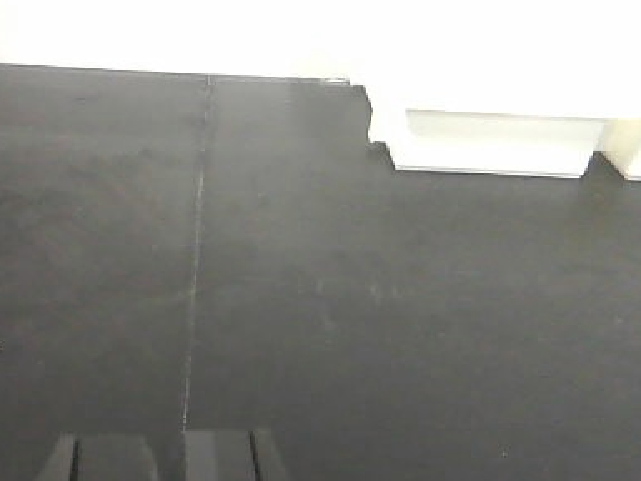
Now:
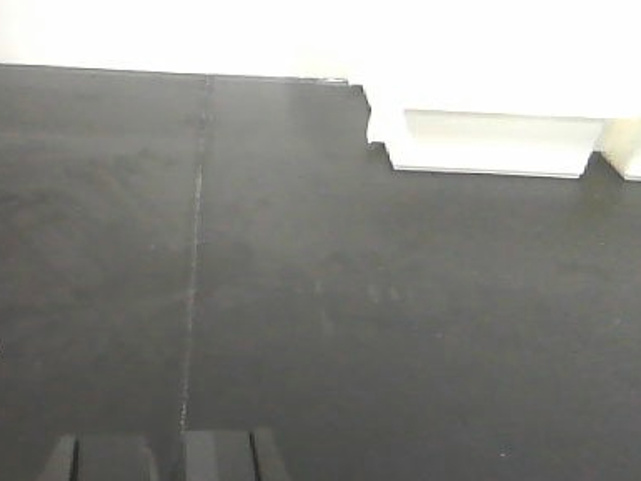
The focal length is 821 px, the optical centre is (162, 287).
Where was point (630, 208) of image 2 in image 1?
[631, 208]
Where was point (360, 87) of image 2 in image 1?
[361, 87]
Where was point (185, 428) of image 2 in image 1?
[186, 427]
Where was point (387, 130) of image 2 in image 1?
[388, 130]
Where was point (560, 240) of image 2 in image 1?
[561, 240]
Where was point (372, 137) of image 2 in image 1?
[373, 137]
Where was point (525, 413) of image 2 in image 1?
[526, 412]
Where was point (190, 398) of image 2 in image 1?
[192, 397]
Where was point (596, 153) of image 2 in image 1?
[598, 154]
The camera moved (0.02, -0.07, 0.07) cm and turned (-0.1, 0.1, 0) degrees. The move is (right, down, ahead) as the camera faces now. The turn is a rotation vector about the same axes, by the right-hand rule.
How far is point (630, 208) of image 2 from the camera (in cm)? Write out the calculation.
In image 1: (631, 208)
Lens distortion: small
With the camera's turn undone = (631, 208) rotated by (0.1, -0.1, 0) degrees = (629, 207)
Shift in x = 629 - 630 = -1 px, too small to triangulate
Depth: about 54.3 cm
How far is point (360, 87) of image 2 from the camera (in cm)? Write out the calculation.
In image 1: (361, 87)
Lens distortion: small
With the camera's turn undone = (361, 87) rotated by (0.1, -0.1, 0) degrees = (360, 86)
Shift in y = 86 - 87 = -1 px, too small to triangulate
Depth: about 74.3 cm
